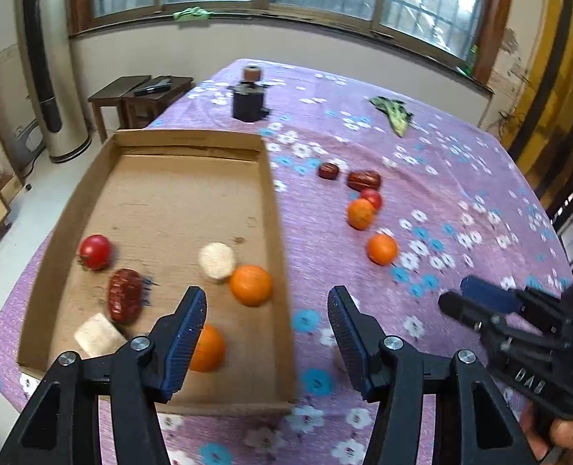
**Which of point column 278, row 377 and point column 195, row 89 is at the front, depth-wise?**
point column 278, row 377

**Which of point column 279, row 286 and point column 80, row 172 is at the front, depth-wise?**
point column 279, row 286

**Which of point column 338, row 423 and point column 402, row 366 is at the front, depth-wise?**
point column 402, row 366

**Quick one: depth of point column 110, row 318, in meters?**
0.162

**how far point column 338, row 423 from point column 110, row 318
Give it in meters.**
0.190

